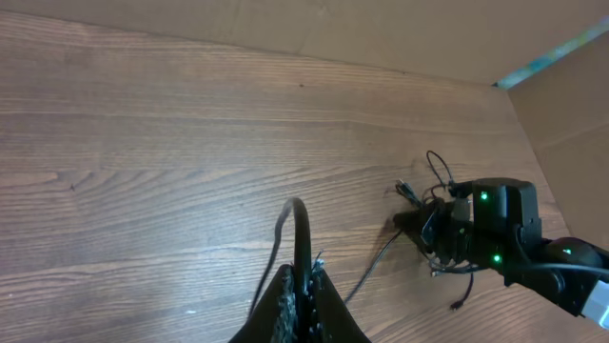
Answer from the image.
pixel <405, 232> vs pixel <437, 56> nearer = pixel <405, 232>
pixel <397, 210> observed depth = 61.9 cm
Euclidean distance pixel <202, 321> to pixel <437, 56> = 75.8 cm
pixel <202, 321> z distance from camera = 41.0 cm
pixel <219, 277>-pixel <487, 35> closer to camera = pixel <219, 277>
